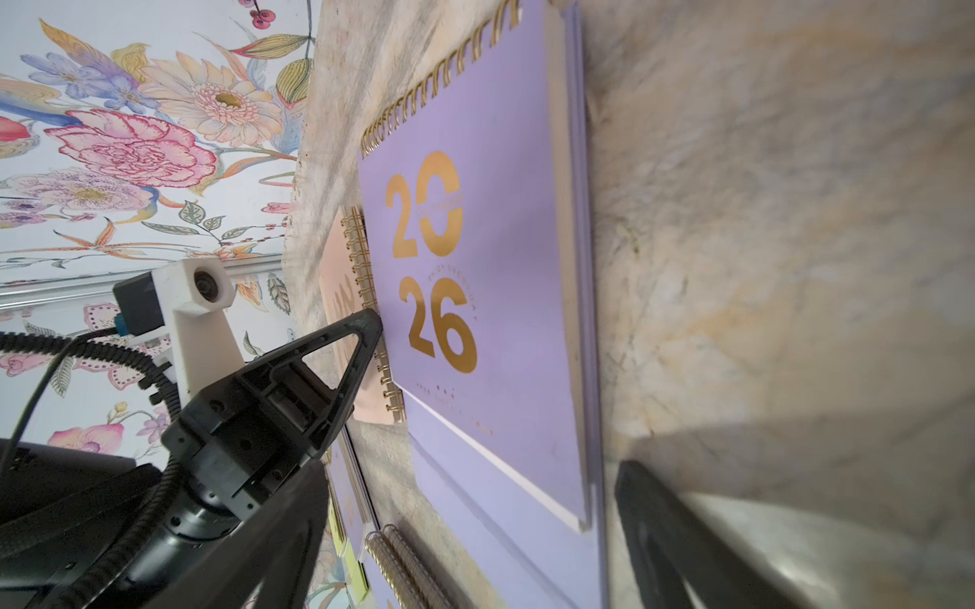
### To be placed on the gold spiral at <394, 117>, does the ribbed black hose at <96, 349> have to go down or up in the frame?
up

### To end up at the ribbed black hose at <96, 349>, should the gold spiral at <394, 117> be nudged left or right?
left

